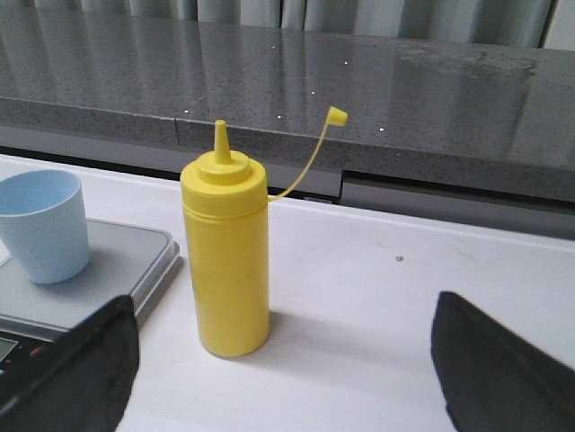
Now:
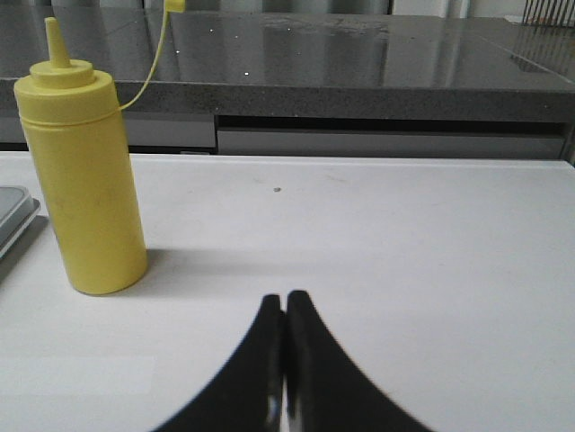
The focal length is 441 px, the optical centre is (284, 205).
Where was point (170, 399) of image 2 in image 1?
out of view
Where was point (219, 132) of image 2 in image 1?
[345, 184]
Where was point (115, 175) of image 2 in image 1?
[256, 262]
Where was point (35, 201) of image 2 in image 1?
[176, 245]
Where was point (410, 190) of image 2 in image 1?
[551, 281]
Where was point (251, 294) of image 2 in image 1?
[368, 386]
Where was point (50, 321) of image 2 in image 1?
[181, 379]
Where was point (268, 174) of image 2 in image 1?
[390, 236]
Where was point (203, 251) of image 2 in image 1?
[321, 323]
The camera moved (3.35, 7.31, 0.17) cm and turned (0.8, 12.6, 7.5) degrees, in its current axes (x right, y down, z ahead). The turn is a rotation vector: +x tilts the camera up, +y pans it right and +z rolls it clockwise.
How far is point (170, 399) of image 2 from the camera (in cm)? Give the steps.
Match in image 1: out of view, so can't triangulate
Estimated depth ≈ 27.7 cm
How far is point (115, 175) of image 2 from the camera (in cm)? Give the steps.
Match in image 1: (256, 262)
Lens distortion: small
With the camera's turn undone = (256, 262) rotated by (-0.8, -12.6, -7.5) degrees = (164, 280)
Parallax in y = 280 − 175 = 105 px
Pixels from centre = 280 − 205 = 75 px
Depth = (focal length × move down − pixels from centre × move ahead) ÷ parallax = (441 × 7.31 − 75 × 0.17) ÷ 105 = (3223.71 − 12.75) ÷ 105 = 3210.96 ÷ 105 = 30.6 cm
